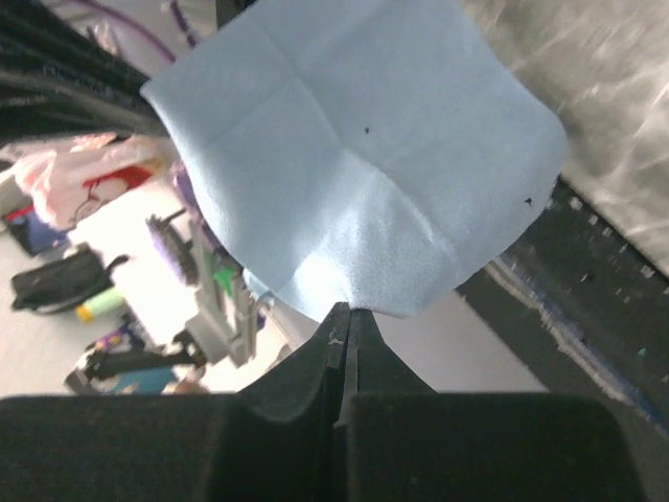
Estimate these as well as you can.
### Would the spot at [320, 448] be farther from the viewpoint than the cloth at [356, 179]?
no

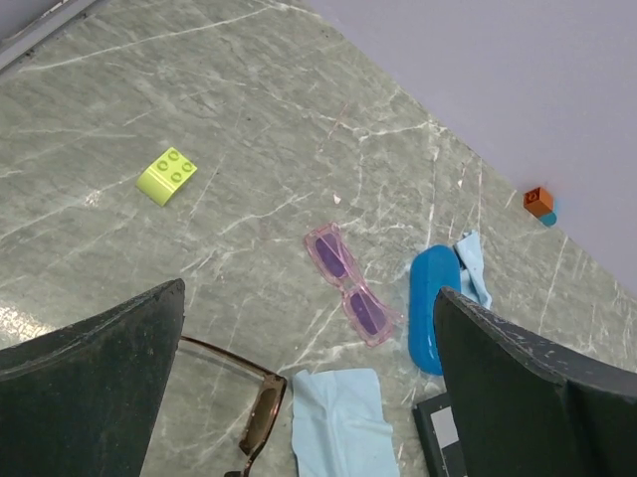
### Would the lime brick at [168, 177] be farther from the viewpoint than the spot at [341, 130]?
no

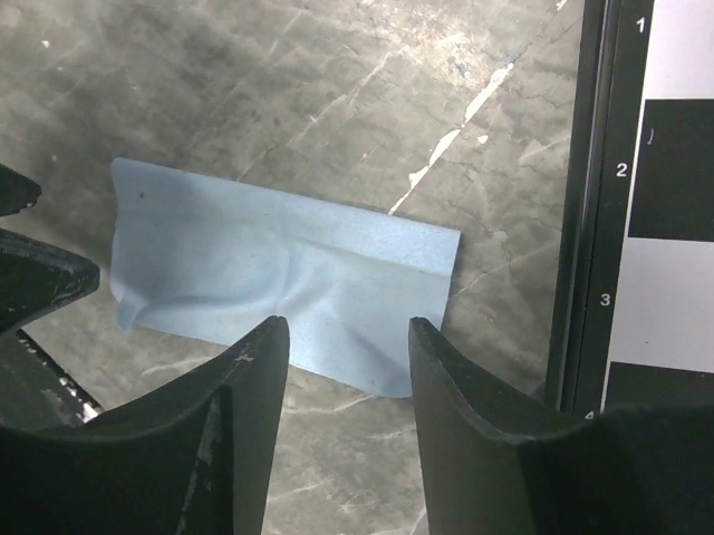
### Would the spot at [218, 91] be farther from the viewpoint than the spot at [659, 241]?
yes

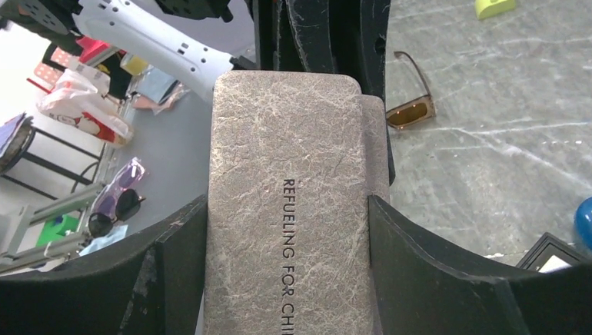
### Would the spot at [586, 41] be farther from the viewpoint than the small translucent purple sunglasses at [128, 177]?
no

